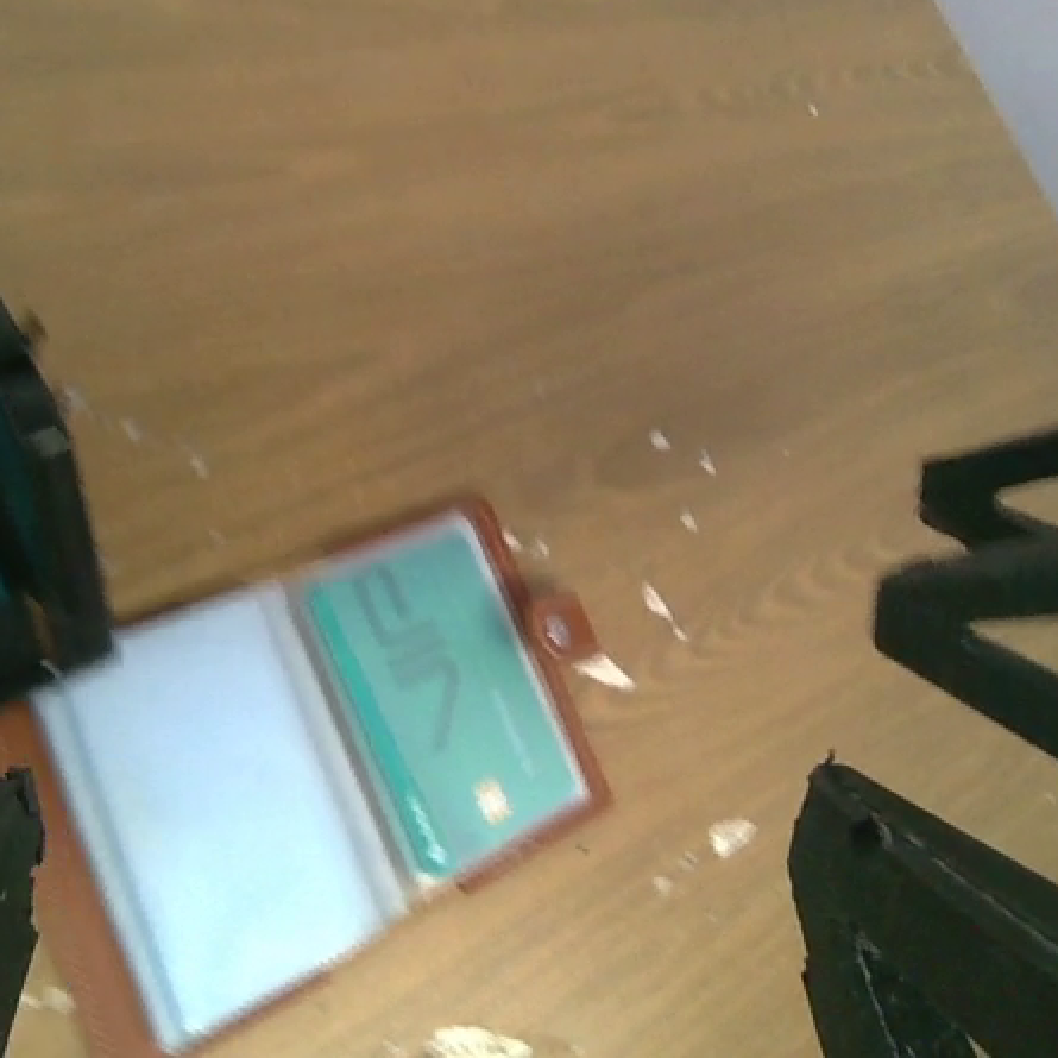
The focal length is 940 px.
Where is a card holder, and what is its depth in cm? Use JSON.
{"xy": [331, 742], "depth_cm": 25.1}
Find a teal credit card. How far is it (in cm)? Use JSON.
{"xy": [452, 723], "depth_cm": 26.7}
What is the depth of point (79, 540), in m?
0.192
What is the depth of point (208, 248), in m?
0.292
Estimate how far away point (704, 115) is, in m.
0.413
